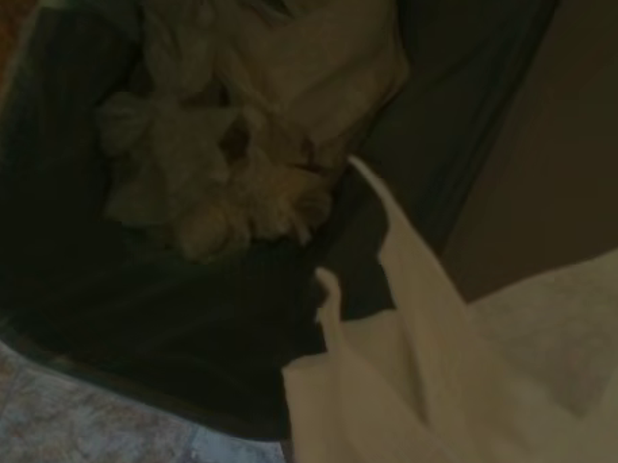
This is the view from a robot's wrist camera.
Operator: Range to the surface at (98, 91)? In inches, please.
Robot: Approximately 23.7 inches.
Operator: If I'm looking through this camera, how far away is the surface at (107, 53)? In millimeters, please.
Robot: It's roughly 568 millimeters from the lens.
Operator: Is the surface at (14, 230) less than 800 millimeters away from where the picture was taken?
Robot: Yes
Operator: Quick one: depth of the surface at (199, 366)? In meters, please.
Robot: The surface at (199, 366) sits about 0.523 meters away.
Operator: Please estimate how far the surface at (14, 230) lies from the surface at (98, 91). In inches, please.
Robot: The distance is about 5.8 inches.
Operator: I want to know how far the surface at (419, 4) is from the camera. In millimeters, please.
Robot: 644 millimeters, roughly.
